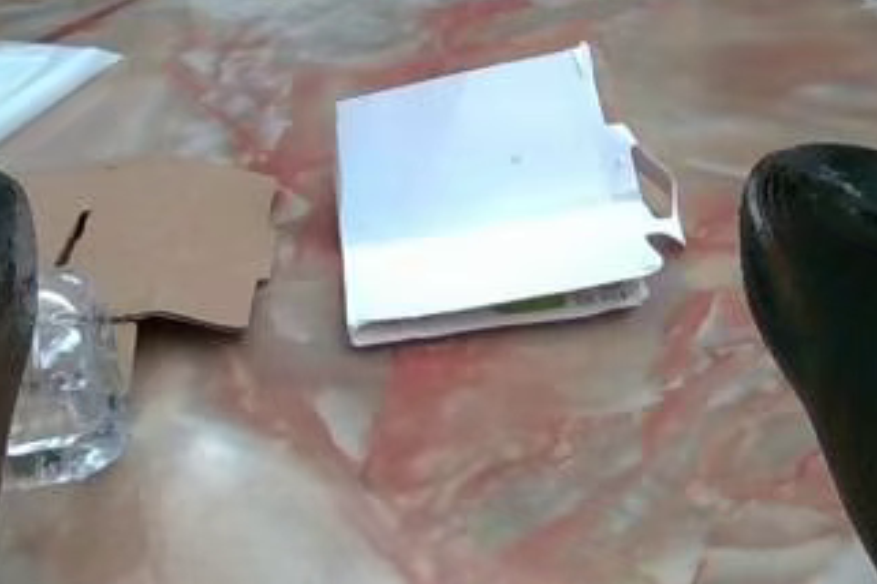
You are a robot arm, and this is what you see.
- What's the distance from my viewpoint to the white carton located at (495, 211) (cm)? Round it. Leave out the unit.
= 34
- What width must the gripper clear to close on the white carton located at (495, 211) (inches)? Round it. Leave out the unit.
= 4
